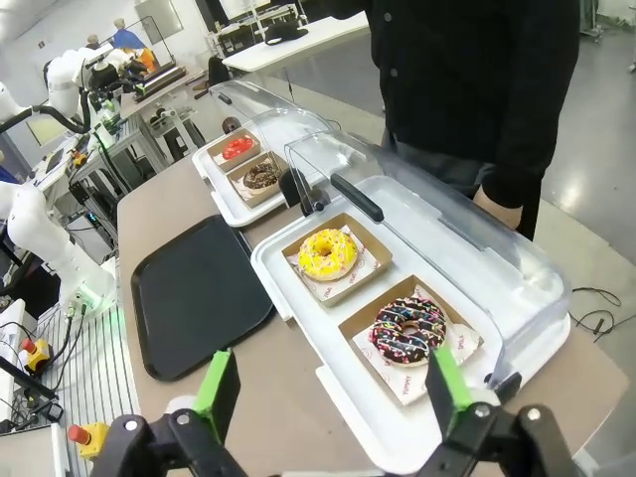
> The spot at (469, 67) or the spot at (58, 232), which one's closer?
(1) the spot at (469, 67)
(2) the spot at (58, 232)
(1) the spot at (469, 67)
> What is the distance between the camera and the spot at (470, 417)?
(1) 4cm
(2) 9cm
(2) 9cm
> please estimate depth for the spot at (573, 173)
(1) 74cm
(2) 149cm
(2) 149cm
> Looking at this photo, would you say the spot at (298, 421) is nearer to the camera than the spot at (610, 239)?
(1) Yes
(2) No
(1) Yes
